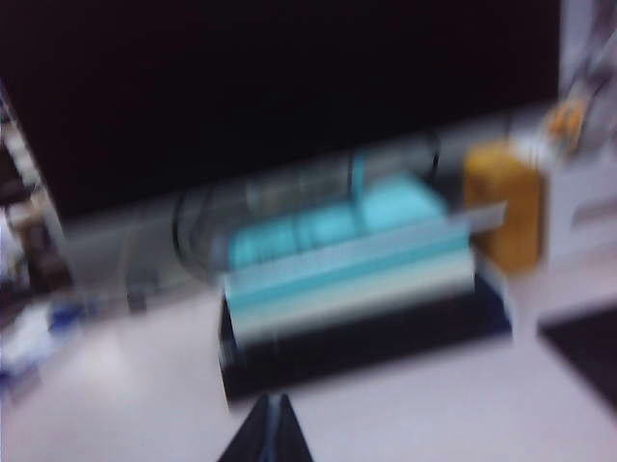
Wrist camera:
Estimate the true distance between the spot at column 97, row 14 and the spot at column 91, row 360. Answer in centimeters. Just about 40.6 centimeters.
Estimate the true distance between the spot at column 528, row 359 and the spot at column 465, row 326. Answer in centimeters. Just about 6.5 centimeters.
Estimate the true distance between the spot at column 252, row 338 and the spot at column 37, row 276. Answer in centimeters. Just about 44.9 centimeters.
